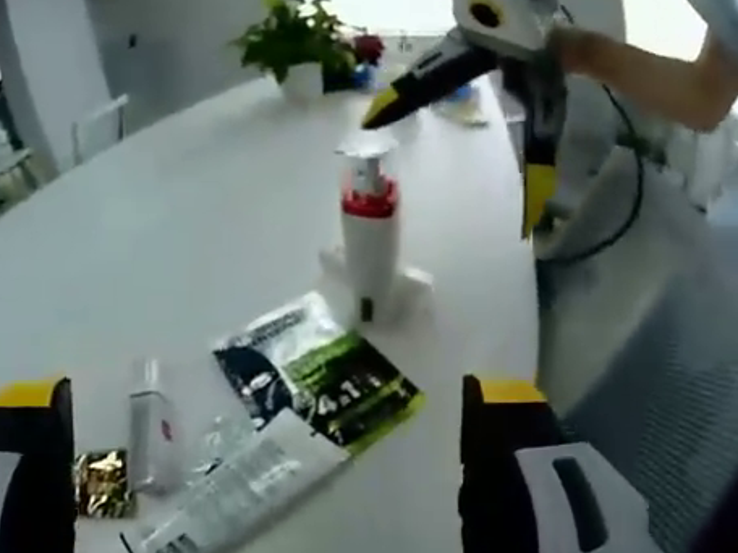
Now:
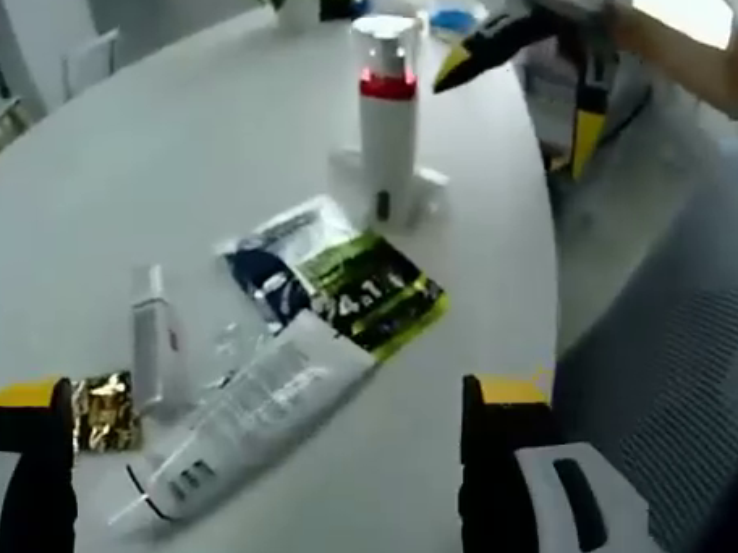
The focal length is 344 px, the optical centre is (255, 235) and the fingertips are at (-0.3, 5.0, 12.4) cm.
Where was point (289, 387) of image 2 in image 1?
[266, 479]
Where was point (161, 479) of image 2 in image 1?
[149, 546]
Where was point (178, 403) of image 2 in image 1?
[167, 485]
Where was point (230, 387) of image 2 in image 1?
[214, 474]
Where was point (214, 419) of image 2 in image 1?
[199, 501]
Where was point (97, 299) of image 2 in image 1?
[98, 381]
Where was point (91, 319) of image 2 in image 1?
[92, 398]
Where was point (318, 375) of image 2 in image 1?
[292, 469]
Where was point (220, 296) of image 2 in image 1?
[211, 390]
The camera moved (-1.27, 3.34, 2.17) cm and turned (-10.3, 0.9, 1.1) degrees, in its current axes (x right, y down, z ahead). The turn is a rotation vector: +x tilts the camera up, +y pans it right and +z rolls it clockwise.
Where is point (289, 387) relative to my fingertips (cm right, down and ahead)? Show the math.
Same point in image 1: (266, 479)
Lens distortion: large, but it mostly cancels out here
With the camera's turn undone = (266, 479) rotated by (10.3, -0.9, -1.1) degrees = (263, 396)
Parallax in x = 263 − 289 = -26 px
Pixels from centre = 263 − 255 = 8 px
Depth = (focal length × move right − pixels from centre × move ahead) ÷ parallax = (344 × (-1.27) − 8 × 2.17) ÷ (-26) = (-436.88 − 17.36) ÷ (-26) = -454.24 ÷ (-26) = 17.5 cm
Right of the camera ≈ 1.9 cm
Down from the camera ≈ 8.4 cm
Offset = (right, down, depth) − fingertips = (1.9, 8.4, 17.5) − (-0.3, 5.0, 12.4) = (2.2, 3.4, 5.1) cm
Would the fingertips close on that exact spot? no
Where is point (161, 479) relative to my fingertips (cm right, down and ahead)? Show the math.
Same point in image 1: (149, 546)
Lens distortion: too large to triangulate
Estimated depth ≈ 14.4 cm
Right of the camera ≈ -5.1 cm
Down from the camera ≈ 13.0 cm
Offset = (right, down, depth) − fingertips = (-5.1, 13.0, 14.4) − (-0.3, 5.0, 12.4) = (-4.8, 8.0, 2.0) cm
Would the fingertips close on that exact spot? no
